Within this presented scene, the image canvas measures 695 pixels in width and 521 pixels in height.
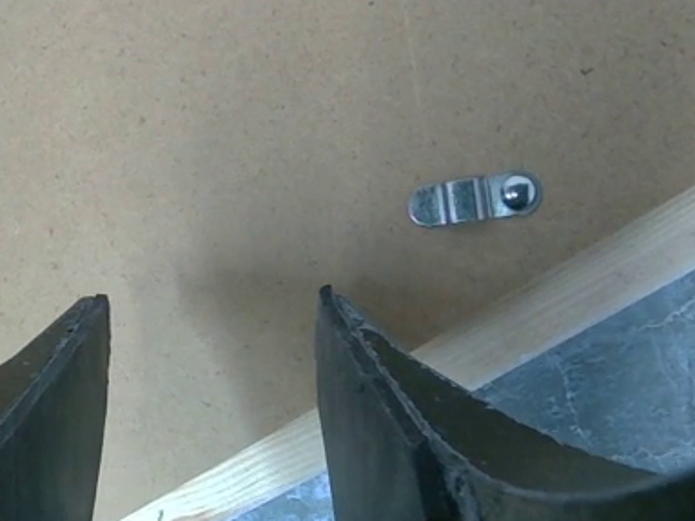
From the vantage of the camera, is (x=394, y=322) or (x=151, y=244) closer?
(x=394, y=322)

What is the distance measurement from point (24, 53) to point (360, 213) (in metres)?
0.098

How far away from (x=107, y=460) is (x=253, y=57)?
0.105 m

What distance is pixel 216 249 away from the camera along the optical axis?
0.175 metres

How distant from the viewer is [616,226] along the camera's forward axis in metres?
0.145

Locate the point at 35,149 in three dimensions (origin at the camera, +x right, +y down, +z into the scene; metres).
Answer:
(-0.079, -0.028, 0.189)

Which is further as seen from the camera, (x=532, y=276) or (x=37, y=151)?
(x=37, y=151)

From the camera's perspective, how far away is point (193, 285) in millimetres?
179

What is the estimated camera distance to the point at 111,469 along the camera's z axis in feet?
0.629

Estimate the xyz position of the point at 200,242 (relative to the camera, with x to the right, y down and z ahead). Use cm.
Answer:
(-3.4, -0.4, 17.6)

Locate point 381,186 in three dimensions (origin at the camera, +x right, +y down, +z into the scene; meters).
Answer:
(0.006, -0.015, 0.157)

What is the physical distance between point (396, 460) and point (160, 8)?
12.7cm

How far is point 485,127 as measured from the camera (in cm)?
15.0

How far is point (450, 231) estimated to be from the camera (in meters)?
0.155

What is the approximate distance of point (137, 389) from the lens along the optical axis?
0.187 metres

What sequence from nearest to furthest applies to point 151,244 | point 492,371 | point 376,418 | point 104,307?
point 376,418
point 104,307
point 492,371
point 151,244

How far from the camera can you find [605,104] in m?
0.143

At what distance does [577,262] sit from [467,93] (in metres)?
0.036

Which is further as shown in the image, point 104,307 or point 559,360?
point 559,360

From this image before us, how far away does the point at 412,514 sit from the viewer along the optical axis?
0.076 metres

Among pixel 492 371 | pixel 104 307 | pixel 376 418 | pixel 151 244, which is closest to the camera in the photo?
pixel 376 418

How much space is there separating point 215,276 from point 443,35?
0.072 meters

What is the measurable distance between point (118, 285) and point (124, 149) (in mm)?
33
